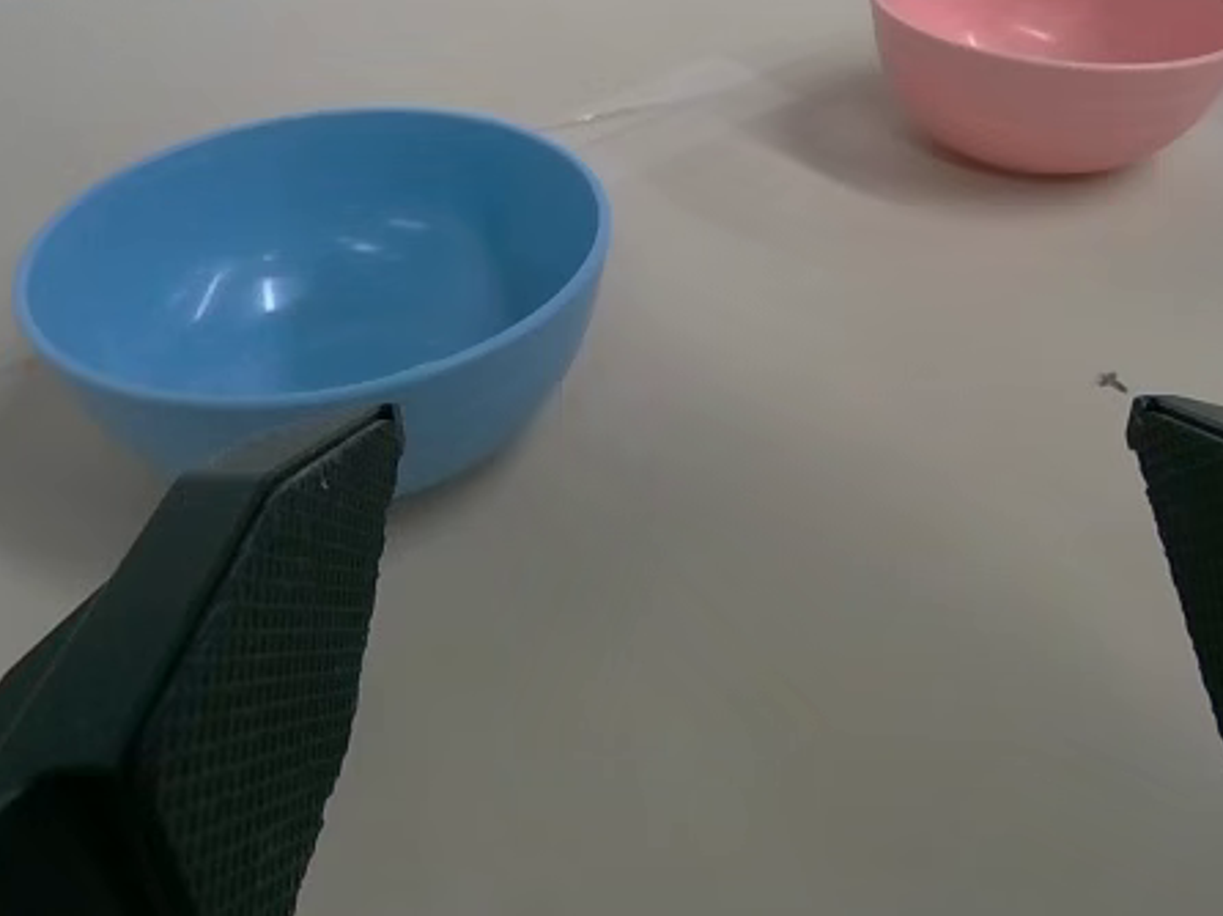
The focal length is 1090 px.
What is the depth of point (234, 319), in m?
0.292
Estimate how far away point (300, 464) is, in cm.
8.1
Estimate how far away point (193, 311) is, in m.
0.285
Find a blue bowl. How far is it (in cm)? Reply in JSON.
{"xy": [316, 281], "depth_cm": 30.0}
